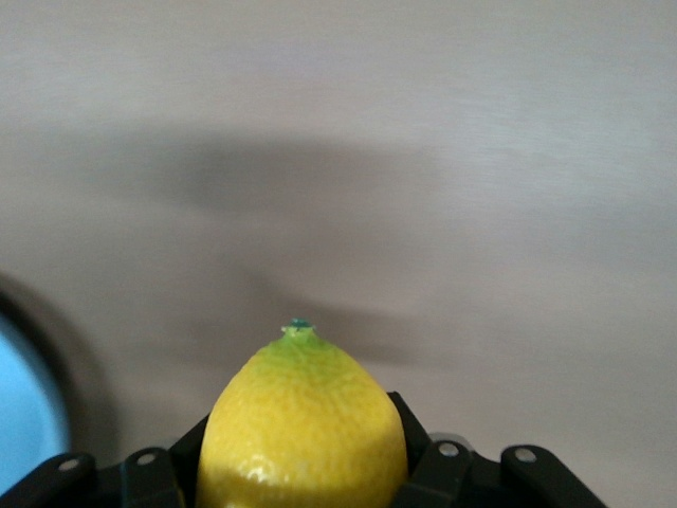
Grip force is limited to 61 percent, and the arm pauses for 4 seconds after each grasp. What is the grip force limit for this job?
61 percent

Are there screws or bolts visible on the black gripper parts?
Yes, several are visible.

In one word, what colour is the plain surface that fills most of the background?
Grey

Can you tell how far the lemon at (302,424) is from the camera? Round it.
approximately 10 centimetres

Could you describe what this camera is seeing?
A yellow lemon with a greenish tip sits between the black fingers of a gripper at the bottom of the view. Behind it is a smooth grey surface with soft, blurry shadows. Part of a rounded light-blue object with a dark rim shows at the left edge.

